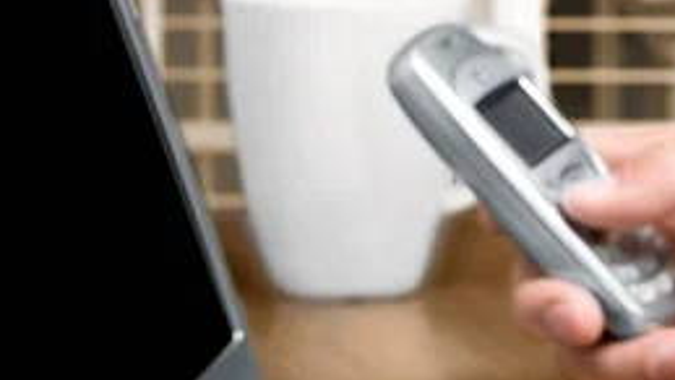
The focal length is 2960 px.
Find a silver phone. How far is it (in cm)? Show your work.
Pixel: (532, 173)
Edges: (413, 40), (663, 321)
Size in pixels = sqrt((663 - 413)**2 + (321 - 40)**2) = 376 px
Real size ~ 10.0 cm
Distance = focal length * real size / size in pixels = 2960 * 10.0 / 376 = 78.7 cm
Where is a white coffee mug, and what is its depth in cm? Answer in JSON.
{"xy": [340, 131], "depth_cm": 90.1}
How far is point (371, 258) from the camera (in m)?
0.930
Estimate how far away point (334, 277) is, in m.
0.927
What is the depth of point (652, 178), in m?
0.783
